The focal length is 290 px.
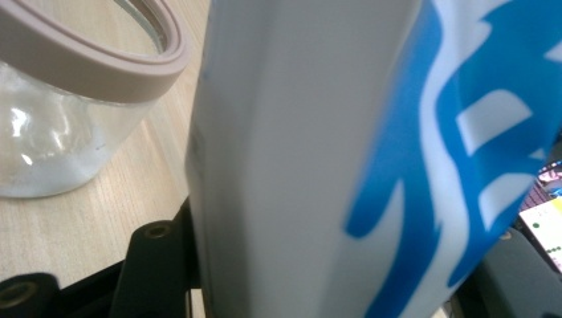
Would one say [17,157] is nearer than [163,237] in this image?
No

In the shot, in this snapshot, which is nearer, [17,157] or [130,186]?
[17,157]

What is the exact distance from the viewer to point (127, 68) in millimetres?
91

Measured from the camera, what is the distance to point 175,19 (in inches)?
5.00

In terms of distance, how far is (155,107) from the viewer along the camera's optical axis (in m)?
0.23

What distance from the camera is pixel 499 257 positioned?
0.07m

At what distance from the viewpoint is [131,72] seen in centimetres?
9.2

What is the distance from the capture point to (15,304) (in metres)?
0.06

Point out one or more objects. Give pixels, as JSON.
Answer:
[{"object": "pouch", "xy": [345, 159]}]

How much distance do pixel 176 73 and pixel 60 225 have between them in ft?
0.31

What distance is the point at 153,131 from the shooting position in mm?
211

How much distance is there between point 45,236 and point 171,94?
15.1cm

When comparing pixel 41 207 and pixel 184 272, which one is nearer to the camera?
pixel 184 272

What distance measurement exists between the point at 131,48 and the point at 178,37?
15.7 centimetres

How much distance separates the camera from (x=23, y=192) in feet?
0.43

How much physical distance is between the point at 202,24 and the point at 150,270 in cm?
37.2

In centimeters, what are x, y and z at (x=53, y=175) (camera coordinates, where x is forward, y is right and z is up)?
(14.0, -11.1, -0.8)

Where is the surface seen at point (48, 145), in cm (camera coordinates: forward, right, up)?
(14.7, -11.9, 0.7)
